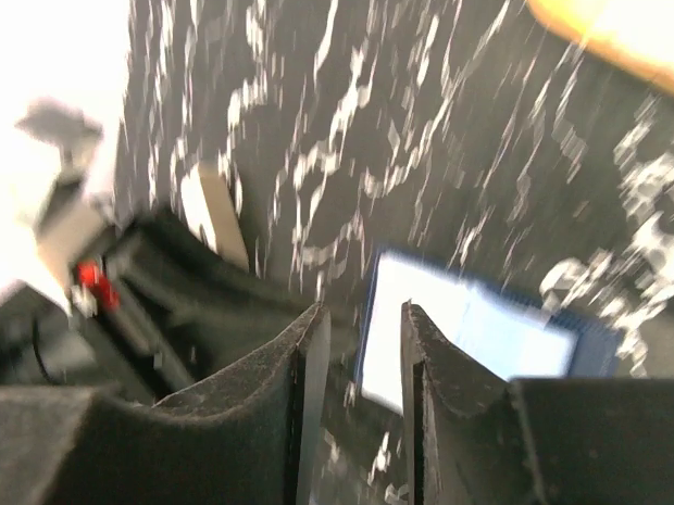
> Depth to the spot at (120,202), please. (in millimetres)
636 millimetres or so.
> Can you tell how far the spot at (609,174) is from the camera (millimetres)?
Approximately 210 millimetres.
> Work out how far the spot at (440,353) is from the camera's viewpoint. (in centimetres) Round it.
Somewhere near 10 centimetres.
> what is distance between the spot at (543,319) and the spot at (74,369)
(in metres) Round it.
About 0.22 metres, straight-line.
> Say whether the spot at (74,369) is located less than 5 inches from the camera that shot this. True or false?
false
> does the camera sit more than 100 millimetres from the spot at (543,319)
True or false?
true
